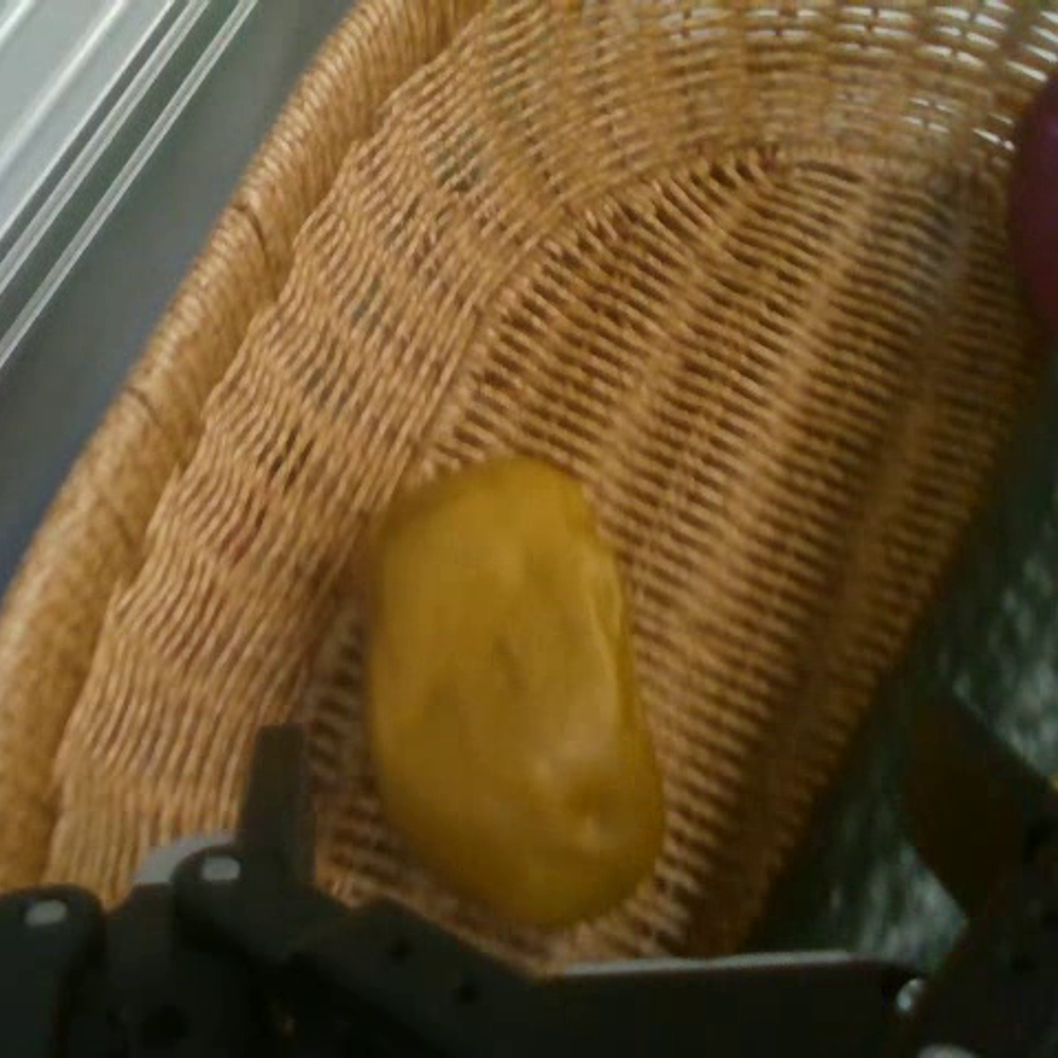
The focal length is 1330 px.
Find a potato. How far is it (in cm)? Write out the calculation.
Position in the image: (516, 682)
Endpoints: (457, 473), (547, 929)
Span in pixels = √((547 - 457)² + (929 - 473)²) = 465 px
Actual span ≈ 8.9 cm
Distance from the camera = focal length · actual span / span in pixels = 1330 · 8.9 / 465 = 25.5 cm
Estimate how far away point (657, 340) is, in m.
0.33
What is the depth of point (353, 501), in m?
0.30
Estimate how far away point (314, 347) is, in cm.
30.0
